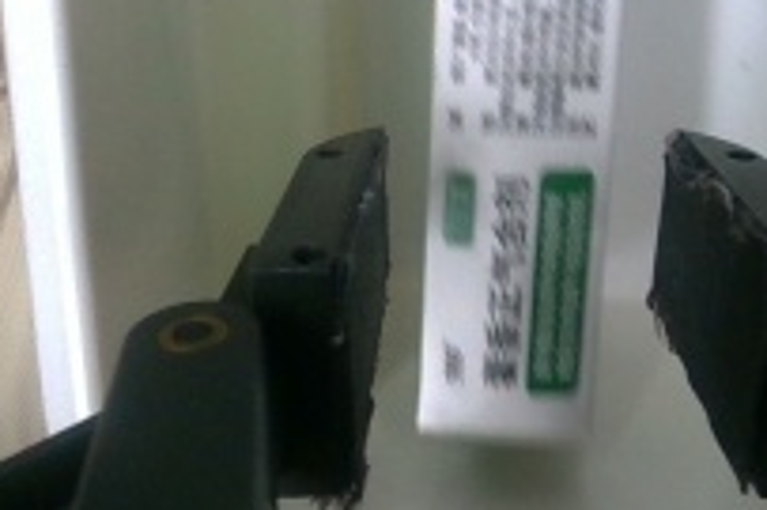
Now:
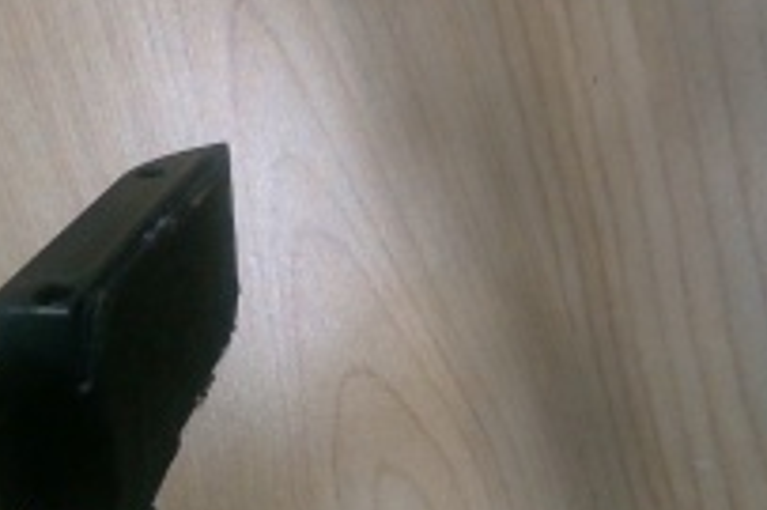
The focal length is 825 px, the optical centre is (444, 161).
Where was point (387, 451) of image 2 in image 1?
out of view
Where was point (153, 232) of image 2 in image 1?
on the gripper
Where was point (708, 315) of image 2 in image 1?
out of view
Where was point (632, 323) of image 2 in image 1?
out of view
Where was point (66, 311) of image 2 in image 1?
on the gripper
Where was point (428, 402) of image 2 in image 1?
out of view
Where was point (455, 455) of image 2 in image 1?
out of view
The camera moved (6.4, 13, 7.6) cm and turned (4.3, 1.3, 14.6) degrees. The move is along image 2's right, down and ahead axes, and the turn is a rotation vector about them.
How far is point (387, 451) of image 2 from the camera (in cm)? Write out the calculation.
Same point in image 1: out of view, so can't triangulate
Depth by eye ≈ 16.7 cm
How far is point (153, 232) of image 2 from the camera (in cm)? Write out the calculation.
Same point in image 1: it moves with the camera, so can't triangulate
Depth by eye ≈ 8.0 cm
